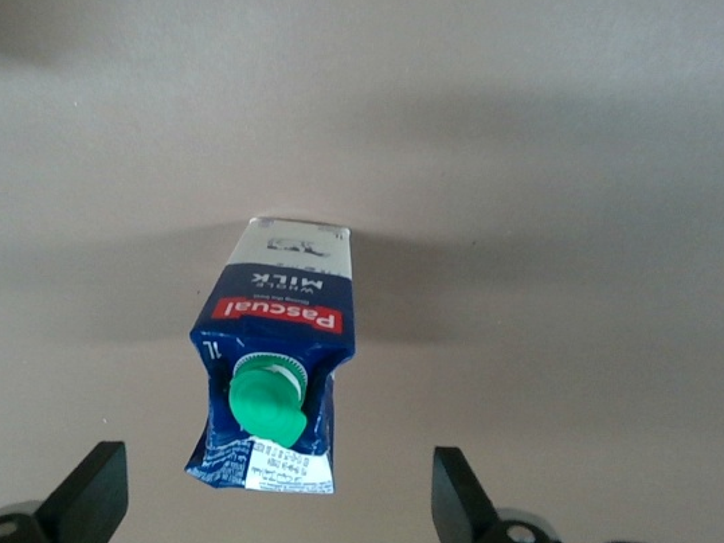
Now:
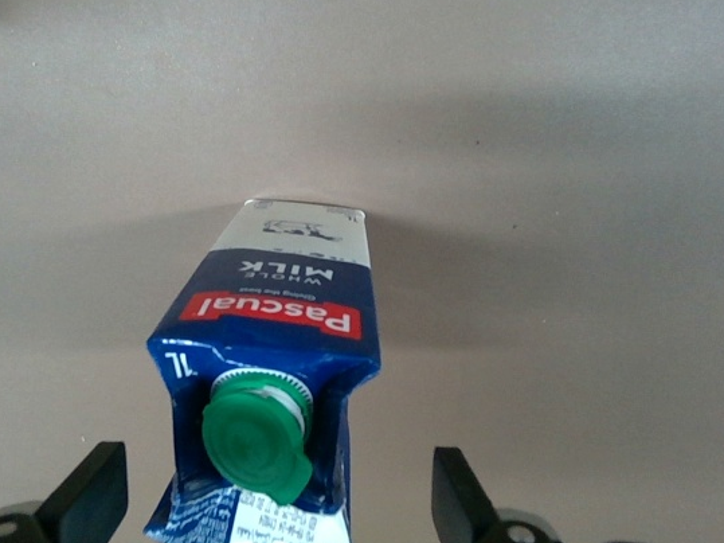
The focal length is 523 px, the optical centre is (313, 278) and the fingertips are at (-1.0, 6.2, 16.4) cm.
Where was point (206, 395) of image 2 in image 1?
[230, 372]
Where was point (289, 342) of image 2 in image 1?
[290, 334]
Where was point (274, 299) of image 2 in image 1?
[279, 303]
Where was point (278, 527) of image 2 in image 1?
[281, 466]
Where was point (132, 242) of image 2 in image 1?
[154, 253]
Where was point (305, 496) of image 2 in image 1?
[300, 442]
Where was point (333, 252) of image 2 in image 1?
[323, 266]
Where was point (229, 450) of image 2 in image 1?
[248, 409]
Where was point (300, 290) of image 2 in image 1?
[297, 297]
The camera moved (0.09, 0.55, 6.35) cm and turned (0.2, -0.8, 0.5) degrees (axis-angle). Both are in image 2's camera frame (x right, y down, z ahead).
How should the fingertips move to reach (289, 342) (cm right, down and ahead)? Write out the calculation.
Match in image 1: (290, 334)
Lens distortion: small
With the camera's turn undone = (290, 334) rotated by (-0.2, 0.8, -0.5) degrees = (298, 336)
Disparity in x = 298 - 289 = 9 px, too small to triangulate
Depth by eye: about 14.6 cm
Right of the camera = (x - centre x) * depth / focal length = (289 - 313) * 14.6 / 523 = -0.7 cm
Down from the camera = (y - centre y) * depth / focal length = (342 - 278) * 14.6 / 523 = 1.8 cm
From the fingertips = (right, down, depth) - fingertips = (-0.7, 1.8, 14.6) - (-1.0, 6.2, 16.4) = (0.3, -4.4, -1.8) cm
Between the fingers? no
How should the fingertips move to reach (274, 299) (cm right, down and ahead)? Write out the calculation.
Match in image 1: (279, 303)
Lens distortion: small
With the camera's turn undone = (279, 303) rotated by (-0.2, 0.8, -0.5) degrees = (287, 305)
Disparity in x = 287 - 274 = 13 px
Pixels from centre = 287 - 313 = -26 px
Depth = (focal length * move right - pixels from centre * move ahead) / disparity = (523 * 0.09 - (-26) * 6.35) / 13 = (47.07 - (-165.1)) / 13 = 212.17 / 13 = 16.3 cm
Right of the camera = (x - centre x) * depth / focal length = (274 - 313) * 16.3 / 523 = -1.2 cm
Down from the camera = (y - centre y) * depth / focal length = (299 - 278) * 16.3 / 523 = 0.7 cm
From the fingertips = (right, down, depth) - fingertips = (-1.2, 0.7, 16.3) - (-1.0, 6.2, 16.4) = (-0.2, -5.5, -0.1) cm
Between the fingers? no
